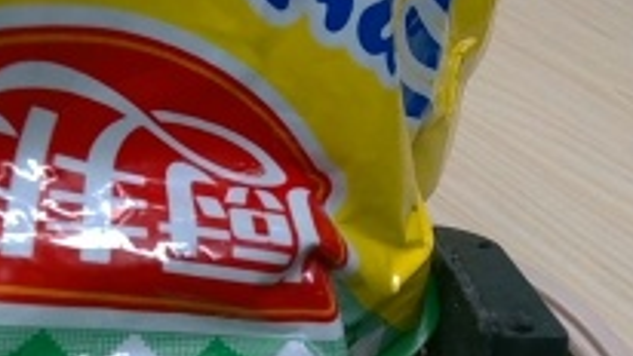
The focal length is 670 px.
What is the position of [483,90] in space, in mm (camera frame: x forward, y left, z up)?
(365, -90, 46)

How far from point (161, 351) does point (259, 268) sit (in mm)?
12

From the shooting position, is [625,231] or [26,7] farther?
[625,231]

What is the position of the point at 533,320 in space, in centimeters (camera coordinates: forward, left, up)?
(7.8, -2.6, -1.7)

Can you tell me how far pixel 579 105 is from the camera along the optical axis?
36.4 centimetres

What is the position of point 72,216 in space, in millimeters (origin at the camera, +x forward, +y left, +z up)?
(60, 22, -4)

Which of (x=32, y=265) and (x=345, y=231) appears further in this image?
(x=345, y=231)

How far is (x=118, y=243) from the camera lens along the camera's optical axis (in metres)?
0.061

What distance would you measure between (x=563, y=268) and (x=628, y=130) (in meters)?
0.122

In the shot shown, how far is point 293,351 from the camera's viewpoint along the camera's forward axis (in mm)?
68

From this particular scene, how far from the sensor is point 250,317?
6.7 centimetres

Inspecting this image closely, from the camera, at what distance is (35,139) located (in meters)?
0.061

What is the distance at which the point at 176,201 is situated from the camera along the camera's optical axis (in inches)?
2.55

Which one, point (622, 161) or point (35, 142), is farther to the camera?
point (622, 161)

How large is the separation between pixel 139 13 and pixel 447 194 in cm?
24.3

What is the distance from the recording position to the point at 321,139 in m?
0.074

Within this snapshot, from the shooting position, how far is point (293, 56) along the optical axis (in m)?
0.070

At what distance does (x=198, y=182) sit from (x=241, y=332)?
0.016 m

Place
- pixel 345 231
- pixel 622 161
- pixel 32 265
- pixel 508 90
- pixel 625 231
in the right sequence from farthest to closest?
pixel 508 90 → pixel 622 161 → pixel 625 231 → pixel 345 231 → pixel 32 265

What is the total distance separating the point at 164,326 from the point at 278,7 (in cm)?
3.3

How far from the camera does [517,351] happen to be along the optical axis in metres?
0.075

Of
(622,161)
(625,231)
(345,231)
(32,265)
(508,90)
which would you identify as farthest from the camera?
(508,90)
